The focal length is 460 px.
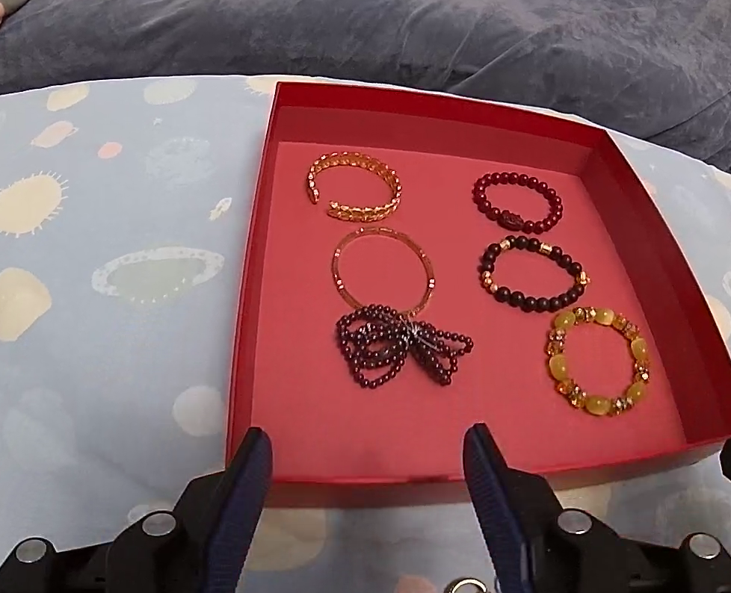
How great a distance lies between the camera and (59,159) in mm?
274

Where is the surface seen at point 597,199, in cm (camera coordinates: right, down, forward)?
(17.5, -7.5, 31.2)

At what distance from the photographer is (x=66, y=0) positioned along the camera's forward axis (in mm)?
595

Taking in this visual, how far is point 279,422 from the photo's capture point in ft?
0.624

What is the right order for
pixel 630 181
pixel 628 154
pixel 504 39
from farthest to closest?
pixel 504 39 → pixel 628 154 → pixel 630 181

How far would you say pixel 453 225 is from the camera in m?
0.279

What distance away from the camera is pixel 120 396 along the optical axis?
0.184 metres

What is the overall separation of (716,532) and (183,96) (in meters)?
0.482

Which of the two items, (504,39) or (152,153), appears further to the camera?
(504,39)

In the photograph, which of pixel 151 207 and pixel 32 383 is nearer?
pixel 32 383

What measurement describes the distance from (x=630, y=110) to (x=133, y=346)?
98.1 centimetres

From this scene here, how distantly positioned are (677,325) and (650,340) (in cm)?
2.3

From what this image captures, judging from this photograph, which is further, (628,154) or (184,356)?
(628,154)

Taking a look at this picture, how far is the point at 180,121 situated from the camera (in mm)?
310

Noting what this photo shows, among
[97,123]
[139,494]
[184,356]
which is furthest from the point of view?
[97,123]

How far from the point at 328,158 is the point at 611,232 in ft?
0.675

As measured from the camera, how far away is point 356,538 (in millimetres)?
166

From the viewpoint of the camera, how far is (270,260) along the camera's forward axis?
0.792 feet

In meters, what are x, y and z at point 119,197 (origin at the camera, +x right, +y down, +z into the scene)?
(-0.155, -0.064, 0.257)

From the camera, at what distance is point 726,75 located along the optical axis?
812mm

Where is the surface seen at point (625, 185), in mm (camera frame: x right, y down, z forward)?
(182, -79, 279)

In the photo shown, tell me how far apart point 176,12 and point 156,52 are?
0.259ft

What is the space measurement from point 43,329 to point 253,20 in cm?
65.8
